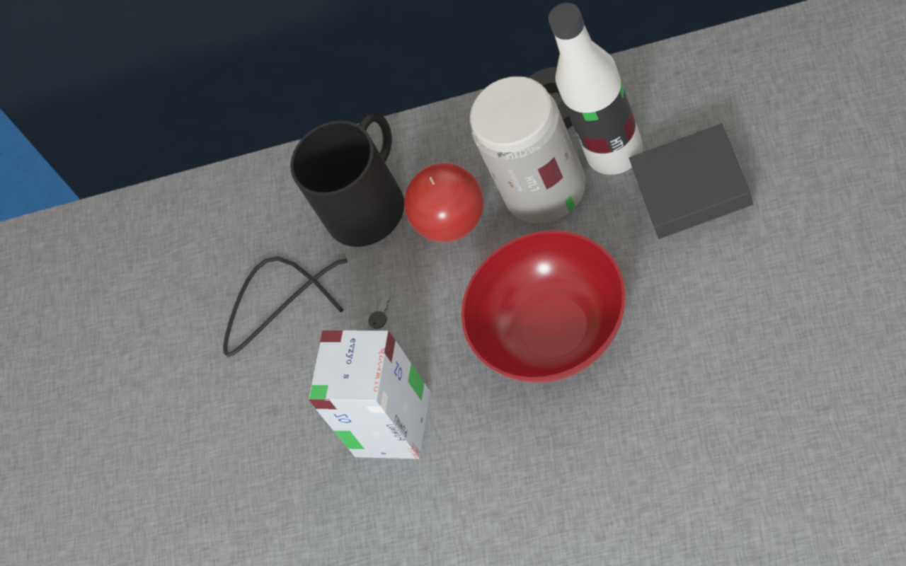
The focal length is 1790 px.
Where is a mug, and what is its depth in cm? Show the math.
Location: (339, 167)
Endpoints: (334, 121), (362, 246)
Apparent size = √((362 - 334)² + (246 - 121)²) = 128 px
Actual size ≈ 13.5 cm
Distance from the camera = focal length · actual size / apparent size = 1790 · 13.5 / 128 = 188.8 cm
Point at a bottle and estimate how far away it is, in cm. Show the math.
Location: (593, 95)
Endpoints: (562, 99), (619, 76)
Apparent size = √((619 - 562)² + (99 - 76)²) = 61 px
Actual size ≈ 5.9 cm
Distance from the camera = focal length · actual size / apparent size = 1790 · 5.9 / 61 = 173.1 cm
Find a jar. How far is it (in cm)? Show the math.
Location: (527, 149)
Endpoints: (488, 169), (566, 131)
Apparent size = √((566 - 488)² + (169 - 131)²) = 87 px
Actual size ≈ 8.5 cm
Distance from the camera = focal length · actual size / apparent size = 1790 · 8.5 / 87 = 174.9 cm
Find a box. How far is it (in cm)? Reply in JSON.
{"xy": [370, 393], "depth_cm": 163.0}
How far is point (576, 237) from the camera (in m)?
1.747
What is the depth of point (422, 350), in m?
1.797
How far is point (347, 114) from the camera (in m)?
2.409
